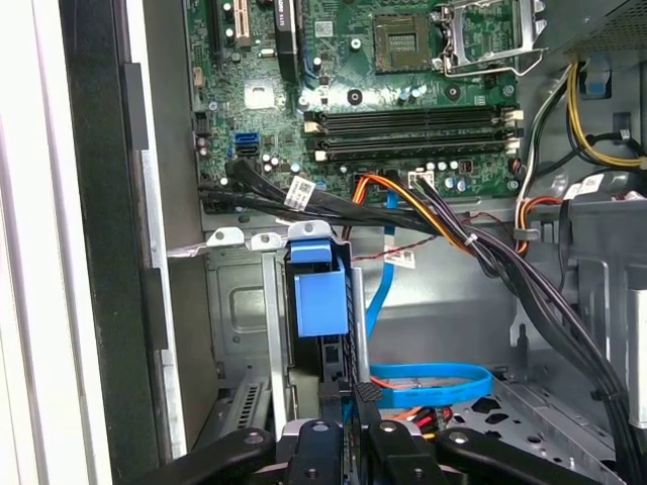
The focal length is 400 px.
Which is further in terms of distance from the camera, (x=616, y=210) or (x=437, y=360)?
(x=437, y=360)

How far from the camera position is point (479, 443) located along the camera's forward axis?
4.11 inches

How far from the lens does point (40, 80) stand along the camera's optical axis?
0.452 feet

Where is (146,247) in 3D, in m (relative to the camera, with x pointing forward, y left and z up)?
(0.150, 0.066, 0.000)

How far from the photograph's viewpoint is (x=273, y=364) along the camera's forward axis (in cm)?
17.0

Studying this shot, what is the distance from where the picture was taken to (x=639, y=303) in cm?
16.7

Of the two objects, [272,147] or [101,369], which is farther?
[272,147]

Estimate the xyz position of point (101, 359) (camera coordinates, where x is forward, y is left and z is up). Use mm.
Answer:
(147, 81, -41)

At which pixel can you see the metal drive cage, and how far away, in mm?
(274, 333), 169 mm

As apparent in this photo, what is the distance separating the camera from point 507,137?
29.2 cm

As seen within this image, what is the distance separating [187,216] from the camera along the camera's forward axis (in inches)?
10.22

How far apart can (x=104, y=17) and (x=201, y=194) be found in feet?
0.48

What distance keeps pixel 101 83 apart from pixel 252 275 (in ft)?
0.64

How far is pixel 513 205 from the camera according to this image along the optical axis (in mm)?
313

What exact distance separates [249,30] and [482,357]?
31.3 cm

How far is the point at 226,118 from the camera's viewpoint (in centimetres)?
29.5

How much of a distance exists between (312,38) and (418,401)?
0.850ft

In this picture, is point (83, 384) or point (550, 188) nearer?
point (83, 384)
